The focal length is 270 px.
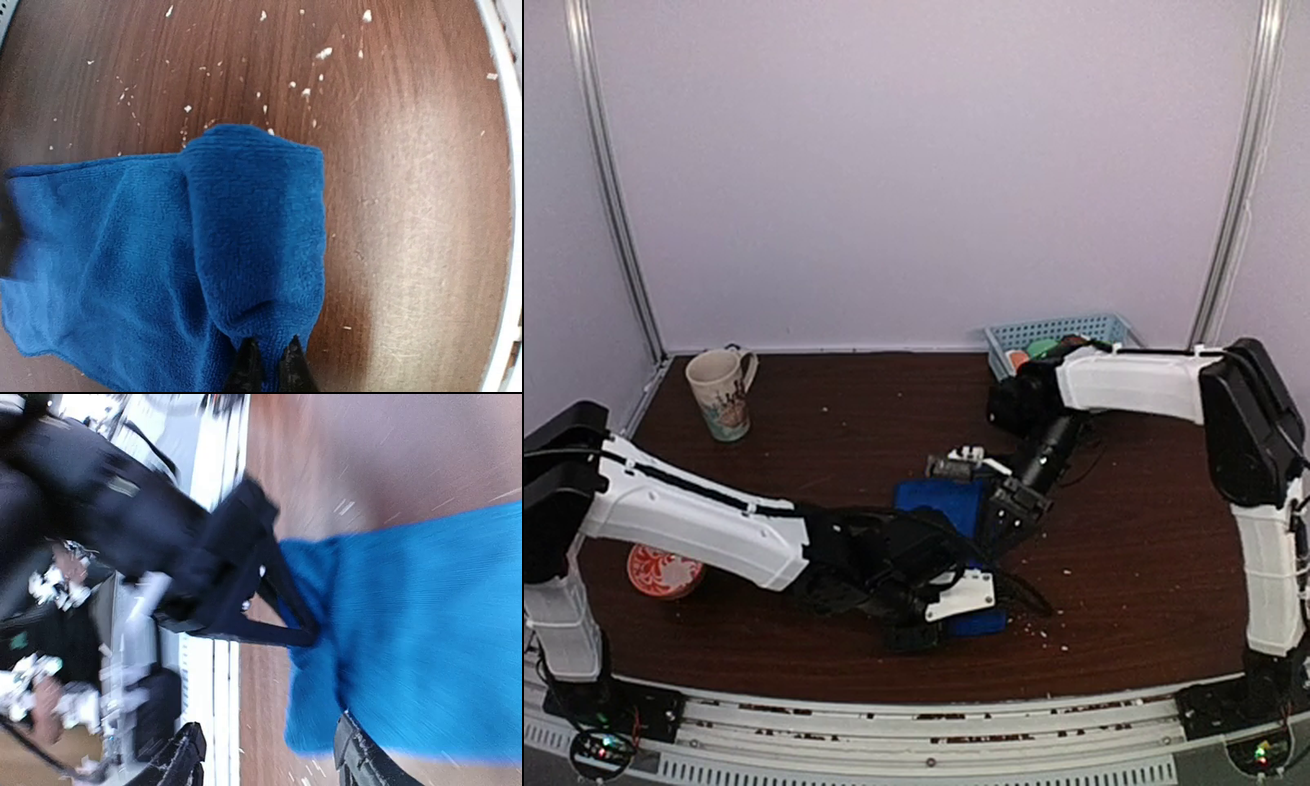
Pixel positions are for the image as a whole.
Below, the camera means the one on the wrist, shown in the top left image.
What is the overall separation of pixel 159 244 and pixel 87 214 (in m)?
0.06

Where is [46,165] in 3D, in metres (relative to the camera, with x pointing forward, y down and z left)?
(0.150, -0.028, 0.157)

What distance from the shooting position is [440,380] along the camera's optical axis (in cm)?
9.2

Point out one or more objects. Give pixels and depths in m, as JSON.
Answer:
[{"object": "blue towel", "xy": [163, 269], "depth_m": 0.117}]

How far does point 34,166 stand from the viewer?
0.498 ft

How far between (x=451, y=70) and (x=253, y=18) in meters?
0.10

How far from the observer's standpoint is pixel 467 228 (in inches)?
3.72

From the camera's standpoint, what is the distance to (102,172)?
0.13 metres

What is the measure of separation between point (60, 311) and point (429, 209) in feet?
0.71

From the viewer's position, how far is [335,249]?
10.7 cm

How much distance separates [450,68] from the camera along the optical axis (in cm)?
9.8

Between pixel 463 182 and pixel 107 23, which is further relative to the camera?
pixel 107 23

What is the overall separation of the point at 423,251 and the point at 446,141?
0.156 ft

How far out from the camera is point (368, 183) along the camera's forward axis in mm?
105

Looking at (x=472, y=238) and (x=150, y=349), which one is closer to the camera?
(x=472, y=238)

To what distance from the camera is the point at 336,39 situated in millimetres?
111

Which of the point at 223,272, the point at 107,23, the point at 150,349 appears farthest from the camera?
the point at 107,23

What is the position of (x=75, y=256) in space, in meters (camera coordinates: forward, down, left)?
(0.133, 0.031, 0.114)
